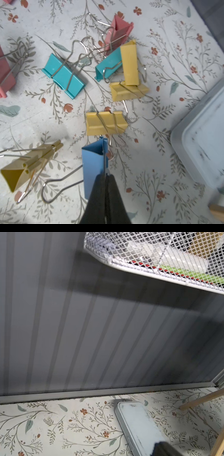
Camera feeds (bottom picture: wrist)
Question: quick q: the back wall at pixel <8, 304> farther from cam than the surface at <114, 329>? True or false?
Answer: False.

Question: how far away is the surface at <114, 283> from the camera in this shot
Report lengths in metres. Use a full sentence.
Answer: Measured from the camera, the surface at <114, 283> is 0.379 m away.

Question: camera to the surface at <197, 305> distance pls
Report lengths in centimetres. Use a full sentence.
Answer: Relative to the camera, the surface at <197, 305> sits at a depth of 53.7 cm.

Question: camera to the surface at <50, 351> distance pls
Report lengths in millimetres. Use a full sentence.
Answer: In this image, the depth of the surface at <50, 351> is roughly 400 mm.

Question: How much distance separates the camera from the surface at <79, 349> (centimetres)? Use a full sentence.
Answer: The estimated depth of the surface at <79, 349> from the camera is 43.9 cm.

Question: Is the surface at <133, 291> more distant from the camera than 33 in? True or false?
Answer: False.

